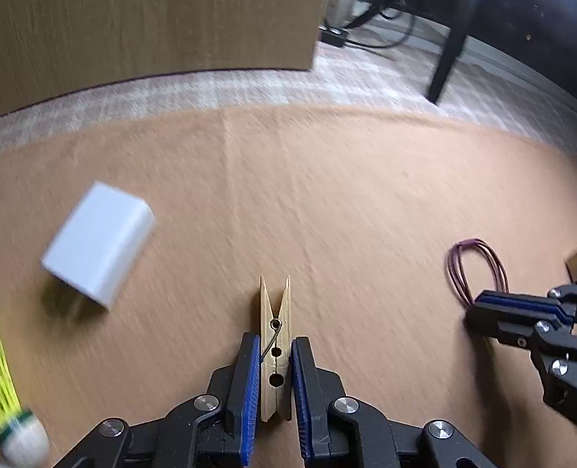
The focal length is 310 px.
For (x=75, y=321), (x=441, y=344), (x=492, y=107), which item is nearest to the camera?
(x=75, y=321)

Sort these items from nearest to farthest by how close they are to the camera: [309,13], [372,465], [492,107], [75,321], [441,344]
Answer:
[372,465], [75,321], [441,344], [309,13], [492,107]

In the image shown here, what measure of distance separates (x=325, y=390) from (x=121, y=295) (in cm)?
9.7

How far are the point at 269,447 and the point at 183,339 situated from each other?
0.059 metres

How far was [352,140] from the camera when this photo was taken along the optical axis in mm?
191

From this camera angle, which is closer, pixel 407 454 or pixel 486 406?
pixel 407 454

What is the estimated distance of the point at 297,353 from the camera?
0.106 metres

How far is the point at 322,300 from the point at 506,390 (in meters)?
0.128

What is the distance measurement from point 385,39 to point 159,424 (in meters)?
0.383

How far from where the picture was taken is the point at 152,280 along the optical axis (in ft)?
0.424

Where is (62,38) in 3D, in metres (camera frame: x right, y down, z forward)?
(-0.160, -0.149, 0.145)

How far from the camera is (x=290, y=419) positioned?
0.103m

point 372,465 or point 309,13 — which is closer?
point 372,465

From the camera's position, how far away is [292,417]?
113mm

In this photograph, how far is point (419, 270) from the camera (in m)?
0.155

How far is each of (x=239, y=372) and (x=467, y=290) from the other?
0.444 feet

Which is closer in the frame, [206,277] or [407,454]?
[407,454]

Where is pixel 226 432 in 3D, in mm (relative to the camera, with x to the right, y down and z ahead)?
(-16, 51, 67)

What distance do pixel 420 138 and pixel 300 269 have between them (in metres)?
0.142

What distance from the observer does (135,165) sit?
0.157 m

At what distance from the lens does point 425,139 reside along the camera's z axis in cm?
20.9

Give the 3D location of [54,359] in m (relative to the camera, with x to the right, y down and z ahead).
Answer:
(-0.107, 0.055, 0.102)

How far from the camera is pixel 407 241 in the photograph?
0.532 ft
